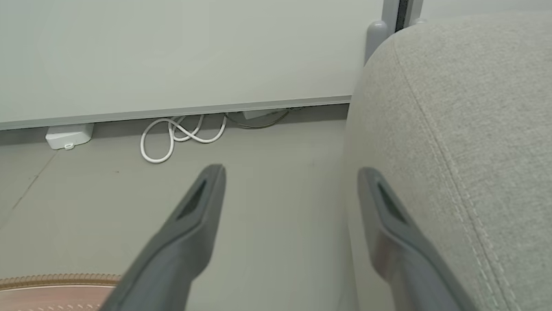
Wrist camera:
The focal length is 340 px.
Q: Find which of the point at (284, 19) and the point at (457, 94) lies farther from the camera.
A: The point at (284, 19).
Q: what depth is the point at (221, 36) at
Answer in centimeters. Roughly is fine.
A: 65cm.
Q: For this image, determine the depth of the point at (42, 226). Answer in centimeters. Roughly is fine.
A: 64cm.
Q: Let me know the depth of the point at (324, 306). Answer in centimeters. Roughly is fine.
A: 48cm.
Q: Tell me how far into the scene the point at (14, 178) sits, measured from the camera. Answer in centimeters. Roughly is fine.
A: 75cm.
